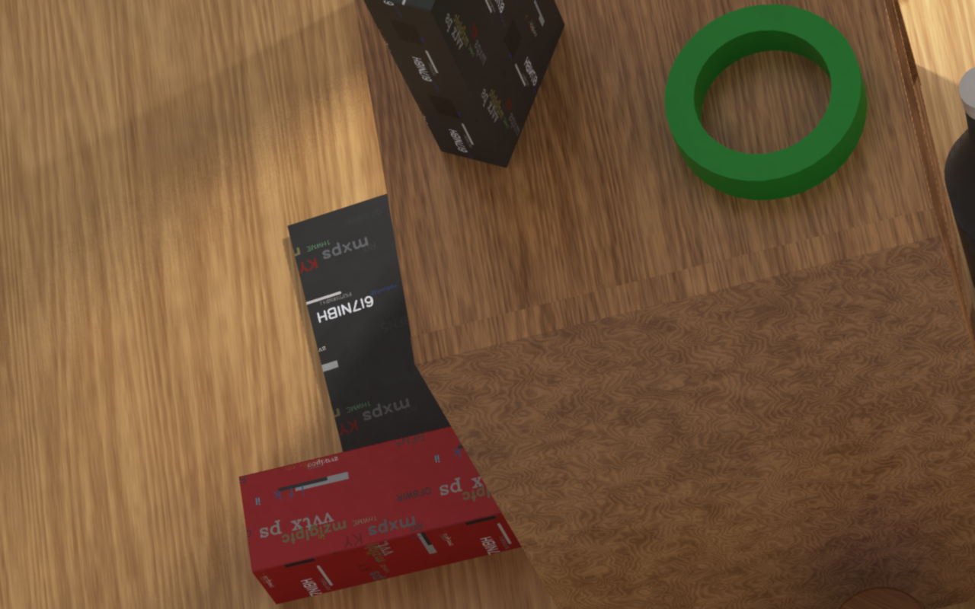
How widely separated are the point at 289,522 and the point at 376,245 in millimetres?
235

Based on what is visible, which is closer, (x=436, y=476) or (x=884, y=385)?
(x=884, y=385)

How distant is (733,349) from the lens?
2328mm

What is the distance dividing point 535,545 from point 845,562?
221 millimetres

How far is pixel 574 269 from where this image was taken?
7.496 ft

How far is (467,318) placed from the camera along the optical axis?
2.287 meters

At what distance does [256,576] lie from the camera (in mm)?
2780

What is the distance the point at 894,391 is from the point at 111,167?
2.587ft

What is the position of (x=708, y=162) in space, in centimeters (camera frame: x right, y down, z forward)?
(12.0, -7.7, 226.7)

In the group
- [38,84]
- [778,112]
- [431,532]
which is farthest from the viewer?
[38,84]

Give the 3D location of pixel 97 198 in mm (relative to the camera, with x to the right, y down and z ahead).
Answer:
(-280, -76, 2992)

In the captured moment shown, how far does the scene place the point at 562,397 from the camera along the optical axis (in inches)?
92.47

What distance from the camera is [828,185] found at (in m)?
2.272

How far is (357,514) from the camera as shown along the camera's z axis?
2.772 meters

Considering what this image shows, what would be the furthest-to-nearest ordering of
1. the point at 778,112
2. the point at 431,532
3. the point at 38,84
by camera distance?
1. the point at 38,84
2. the point at 431,532
3. the point at 778,112

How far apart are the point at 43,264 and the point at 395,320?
0.272m

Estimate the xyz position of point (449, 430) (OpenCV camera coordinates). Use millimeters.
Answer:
(-26, 84, 2783)

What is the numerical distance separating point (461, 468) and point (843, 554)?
0.289m

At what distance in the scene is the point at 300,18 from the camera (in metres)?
3.017

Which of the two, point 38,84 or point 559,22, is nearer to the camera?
point 559,22

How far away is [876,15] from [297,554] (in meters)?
0.659

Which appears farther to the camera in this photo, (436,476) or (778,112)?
(436,476)

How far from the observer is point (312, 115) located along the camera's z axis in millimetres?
2981
